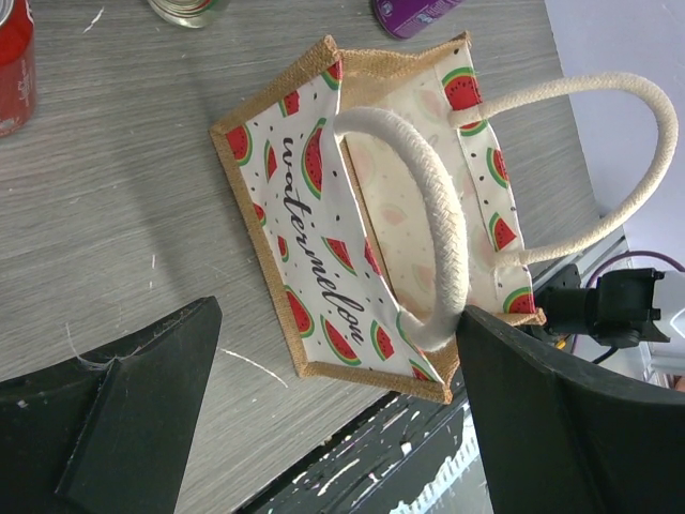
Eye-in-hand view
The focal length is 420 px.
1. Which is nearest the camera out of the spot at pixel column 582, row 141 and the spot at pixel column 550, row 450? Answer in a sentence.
It looks like the spot at pixel column 550, row 450 is nearer.
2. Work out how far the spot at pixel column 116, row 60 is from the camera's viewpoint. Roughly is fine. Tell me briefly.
30 cm from the camera.
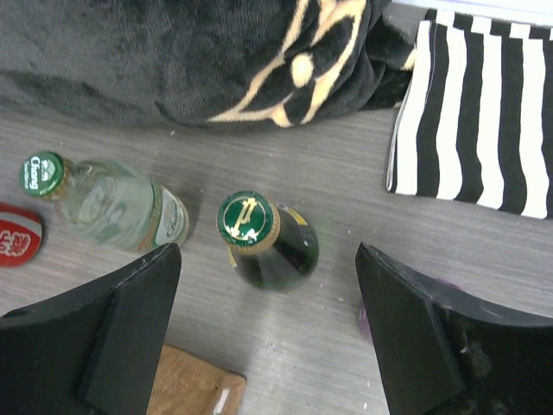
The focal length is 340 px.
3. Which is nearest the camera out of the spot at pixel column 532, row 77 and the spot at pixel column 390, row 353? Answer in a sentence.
It looks like the spot at pixel column 390, row 353 is nearer.
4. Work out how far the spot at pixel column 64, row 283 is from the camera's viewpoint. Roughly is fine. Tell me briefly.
35 cm from the camera.
